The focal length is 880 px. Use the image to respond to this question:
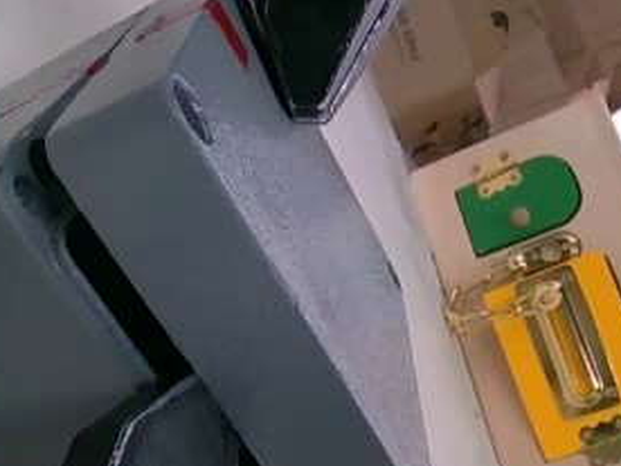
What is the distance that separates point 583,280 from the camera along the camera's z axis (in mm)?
543

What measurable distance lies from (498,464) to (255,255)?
0.497 metres

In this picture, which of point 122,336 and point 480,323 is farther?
point 480,323

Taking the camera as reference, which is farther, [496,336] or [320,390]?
[496,336]

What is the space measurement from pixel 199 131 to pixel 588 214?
505 millimetres

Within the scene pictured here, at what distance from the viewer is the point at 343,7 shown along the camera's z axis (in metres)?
0.134

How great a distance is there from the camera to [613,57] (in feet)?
2.357

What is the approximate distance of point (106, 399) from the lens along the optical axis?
0.098 meters

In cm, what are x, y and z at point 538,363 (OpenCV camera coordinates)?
(14.3, 8.2, 54.5)

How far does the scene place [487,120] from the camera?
2.079 ft

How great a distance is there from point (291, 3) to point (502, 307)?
443 millimetres

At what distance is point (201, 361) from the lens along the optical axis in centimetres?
9.3

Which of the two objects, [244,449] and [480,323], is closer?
[244,449]

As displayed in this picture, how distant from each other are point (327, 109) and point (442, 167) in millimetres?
468

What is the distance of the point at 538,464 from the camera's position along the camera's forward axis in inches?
21.26

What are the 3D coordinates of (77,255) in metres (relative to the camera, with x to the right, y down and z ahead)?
(-0.025, 0.002, 0.095)

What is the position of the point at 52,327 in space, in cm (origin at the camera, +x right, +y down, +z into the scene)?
(-2.8, 1.0, 9.6)

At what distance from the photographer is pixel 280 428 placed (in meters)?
0.098

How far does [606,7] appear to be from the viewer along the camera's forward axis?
0.704 metres

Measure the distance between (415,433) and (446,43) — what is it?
537 mm

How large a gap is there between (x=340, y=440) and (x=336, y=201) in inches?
2.41
